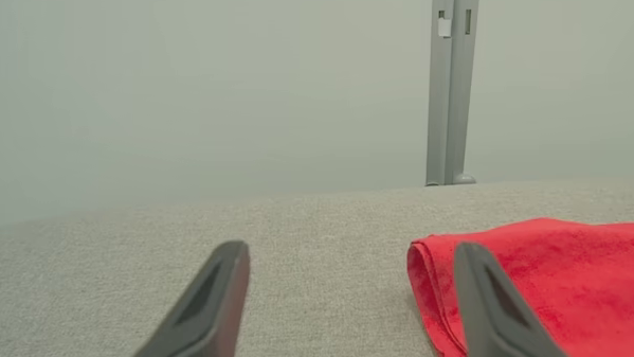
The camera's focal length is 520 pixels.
Operator: Where along the depth axis is the spot at pixel (339, 236), counting from the camera?
(A) 29.0 cm
(B) 42.0 cm
Robot: B
Operator: Distance of the spot at pixel (621, 14) from the lens?
(A) 253.9 cm
(B) 457.4 cm
(C) 140.9 cm
(D) 78.2 cm
Robot: D
Operator: distance camera the spot at pixel (611, 99)
(A) 82.8 cm
(B) 53.5 cm
(C) 34.6 cm
Robot: A
Operator: Find the depth of the spot at pixel (246, 52).
(A) 77.7 cm
(B) 154.1 cm
(C) 39.2 cm
Robot: A
Operator: what depth is the spot at pixel (437, 160) at
(A) 46.3 cm
(B) 25.2 cm
(C) 13.8 cm
(D) 85.0 cm
Robot: D
Operator: The spot at pixel (332, 114) closer than the spot at pixel (622, 316)?
(A) Yes
(B) No
Robot: B
